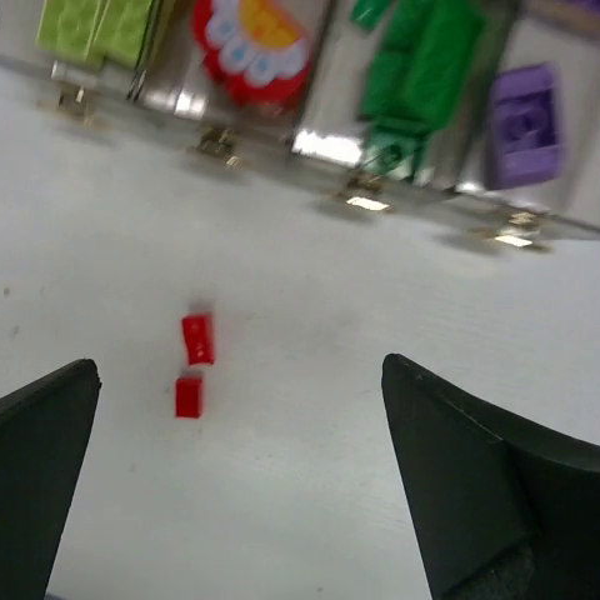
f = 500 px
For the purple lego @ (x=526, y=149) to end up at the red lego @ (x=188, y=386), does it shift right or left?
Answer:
left
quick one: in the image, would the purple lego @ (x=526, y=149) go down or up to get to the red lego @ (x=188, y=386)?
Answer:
down
